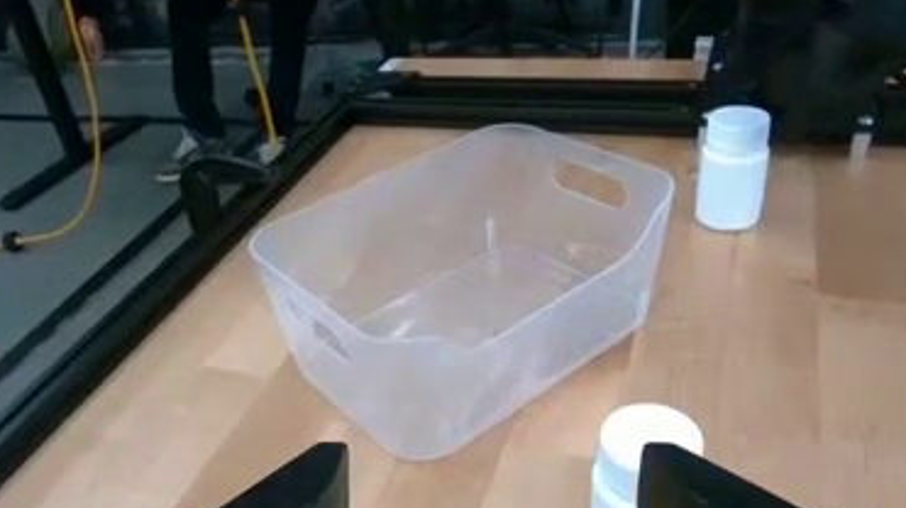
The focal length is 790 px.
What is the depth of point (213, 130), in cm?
284.1
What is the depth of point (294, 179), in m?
0.640
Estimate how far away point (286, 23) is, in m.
2.375
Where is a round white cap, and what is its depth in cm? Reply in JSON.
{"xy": [733, 120], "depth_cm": 48.8}
